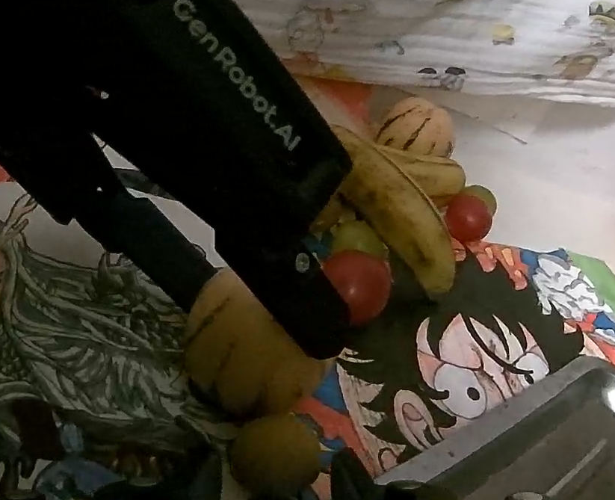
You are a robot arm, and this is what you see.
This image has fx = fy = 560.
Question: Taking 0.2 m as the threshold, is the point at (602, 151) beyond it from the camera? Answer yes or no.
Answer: Yes.

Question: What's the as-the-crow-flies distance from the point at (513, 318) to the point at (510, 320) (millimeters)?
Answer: 5 mm.

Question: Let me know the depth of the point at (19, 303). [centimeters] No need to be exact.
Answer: 18 cm.

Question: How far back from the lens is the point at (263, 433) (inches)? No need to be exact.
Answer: 6 in.

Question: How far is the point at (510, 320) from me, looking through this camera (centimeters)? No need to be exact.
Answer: 29 cm.

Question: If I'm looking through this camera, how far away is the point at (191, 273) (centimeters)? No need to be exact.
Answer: 17 cm.

